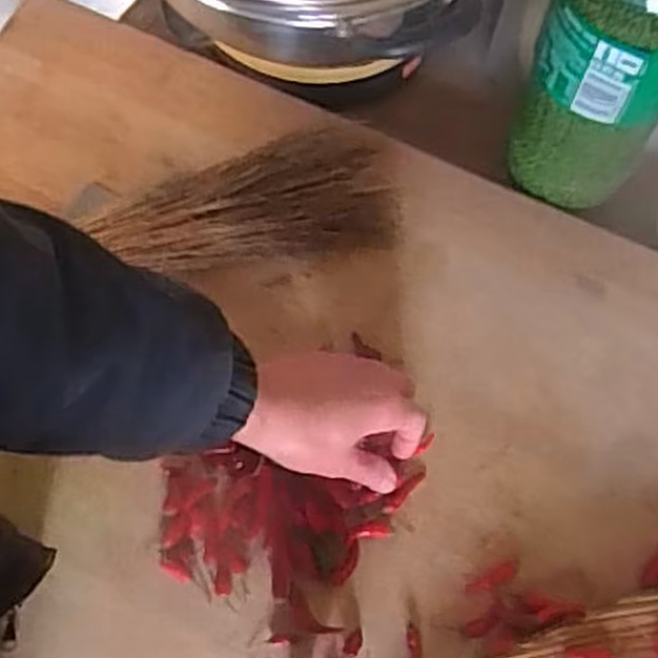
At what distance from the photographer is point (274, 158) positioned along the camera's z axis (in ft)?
2.120

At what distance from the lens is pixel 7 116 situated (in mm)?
712

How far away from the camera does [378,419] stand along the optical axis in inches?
20.10

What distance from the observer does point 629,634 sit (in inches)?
20.44

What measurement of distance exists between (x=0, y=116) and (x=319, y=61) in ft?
0.889

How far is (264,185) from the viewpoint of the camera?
632 mm

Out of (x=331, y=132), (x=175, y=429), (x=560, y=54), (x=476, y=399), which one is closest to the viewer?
(x=175, y=429)

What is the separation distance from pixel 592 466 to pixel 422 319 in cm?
16.3

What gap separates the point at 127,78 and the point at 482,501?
44.2cm

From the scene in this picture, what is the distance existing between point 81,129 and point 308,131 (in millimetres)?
186

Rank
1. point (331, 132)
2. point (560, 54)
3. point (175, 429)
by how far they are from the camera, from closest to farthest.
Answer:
point (175, 429)
point (560, 54)
point (331, 132)

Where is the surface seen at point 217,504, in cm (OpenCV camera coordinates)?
(-7.7, 12.2, 57.9)

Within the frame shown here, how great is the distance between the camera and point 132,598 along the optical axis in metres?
0.569

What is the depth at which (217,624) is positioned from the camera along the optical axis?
55.8 cm

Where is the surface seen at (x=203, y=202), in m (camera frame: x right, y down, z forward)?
(-0.090, -0.090, 0.626)

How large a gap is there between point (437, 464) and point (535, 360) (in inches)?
4.14

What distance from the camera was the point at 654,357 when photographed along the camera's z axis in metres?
0.604

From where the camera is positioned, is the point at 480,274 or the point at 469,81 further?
the point at 469,81

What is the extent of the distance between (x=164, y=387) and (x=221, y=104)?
1.165 ft

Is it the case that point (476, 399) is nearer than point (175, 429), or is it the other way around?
point (175, 429)

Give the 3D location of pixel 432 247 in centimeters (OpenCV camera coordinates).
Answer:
(8.0, -6.0, 64.3)

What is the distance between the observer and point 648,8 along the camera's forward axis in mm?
482

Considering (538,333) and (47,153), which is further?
(47,153)
